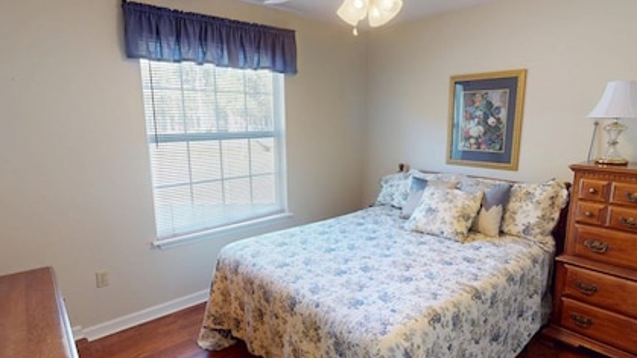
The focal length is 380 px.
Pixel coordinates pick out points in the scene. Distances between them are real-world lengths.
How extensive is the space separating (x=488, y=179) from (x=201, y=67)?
7.67 feet

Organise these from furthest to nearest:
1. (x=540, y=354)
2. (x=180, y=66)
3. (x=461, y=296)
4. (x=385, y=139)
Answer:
(x=385, y=139), (x=180, y=66), (x=540, y=354), (x=461, y=296)

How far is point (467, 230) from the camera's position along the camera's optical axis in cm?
239

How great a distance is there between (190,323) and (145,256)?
0.57 metres

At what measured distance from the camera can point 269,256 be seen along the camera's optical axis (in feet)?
6.93

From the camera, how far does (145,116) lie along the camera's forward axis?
8.39ft

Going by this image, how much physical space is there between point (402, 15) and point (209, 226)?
2.37 meters

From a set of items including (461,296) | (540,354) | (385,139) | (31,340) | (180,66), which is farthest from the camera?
(385,139)

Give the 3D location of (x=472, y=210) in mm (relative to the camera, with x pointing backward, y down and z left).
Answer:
(-2429, 213, -1023)

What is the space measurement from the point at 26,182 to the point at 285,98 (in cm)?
182

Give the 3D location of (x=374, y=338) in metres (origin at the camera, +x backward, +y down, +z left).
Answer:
(-1.38, 0.60, -0.21)

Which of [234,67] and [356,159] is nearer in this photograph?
[234,67]

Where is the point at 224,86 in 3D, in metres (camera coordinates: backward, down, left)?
(-2.91, -0.70, 0.71)

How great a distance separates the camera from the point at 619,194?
1955 mm

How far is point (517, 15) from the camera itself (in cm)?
266

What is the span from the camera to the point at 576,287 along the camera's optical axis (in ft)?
6.95

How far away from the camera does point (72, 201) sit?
2.36 meters

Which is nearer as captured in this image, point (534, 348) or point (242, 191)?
point (534, 348)

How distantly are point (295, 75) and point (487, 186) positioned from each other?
178 centimetres

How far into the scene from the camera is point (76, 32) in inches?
89.2

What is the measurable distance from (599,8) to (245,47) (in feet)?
7.81

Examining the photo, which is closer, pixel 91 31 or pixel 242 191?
pixel 91 31

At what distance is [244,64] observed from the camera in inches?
113
